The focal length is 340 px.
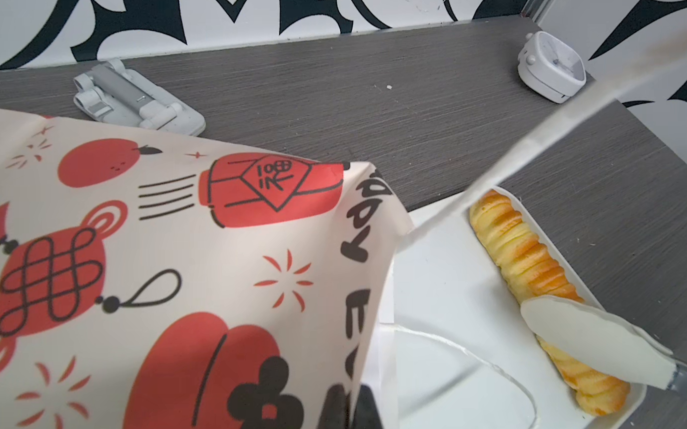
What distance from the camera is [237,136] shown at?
0.35 meters

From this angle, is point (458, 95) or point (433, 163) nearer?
point (433, 163)

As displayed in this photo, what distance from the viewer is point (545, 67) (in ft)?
1.54

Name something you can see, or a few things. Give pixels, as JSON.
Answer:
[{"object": "blurred white strip", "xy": [582, 101]}]

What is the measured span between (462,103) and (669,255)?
0.30 meters

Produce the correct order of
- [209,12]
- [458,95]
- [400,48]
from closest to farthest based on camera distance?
[209,12] < [458,95] < [400,48]

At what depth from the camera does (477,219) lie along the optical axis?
33.4 cm

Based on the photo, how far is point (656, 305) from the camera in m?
0.35

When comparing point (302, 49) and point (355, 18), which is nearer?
point (302, 49)

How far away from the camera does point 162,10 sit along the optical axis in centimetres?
38.5

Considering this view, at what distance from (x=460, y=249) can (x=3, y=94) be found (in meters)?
0.45

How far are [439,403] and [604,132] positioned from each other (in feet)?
1.53

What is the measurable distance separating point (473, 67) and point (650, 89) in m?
0.32

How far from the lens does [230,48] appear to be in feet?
1.36

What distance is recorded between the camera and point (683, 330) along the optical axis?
0.34m

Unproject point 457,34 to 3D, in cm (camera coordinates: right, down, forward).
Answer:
(18.8, -27.7, 55.2)

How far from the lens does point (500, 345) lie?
288 millimetres

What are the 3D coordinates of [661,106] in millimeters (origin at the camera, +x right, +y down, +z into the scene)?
(531, -169, 555)
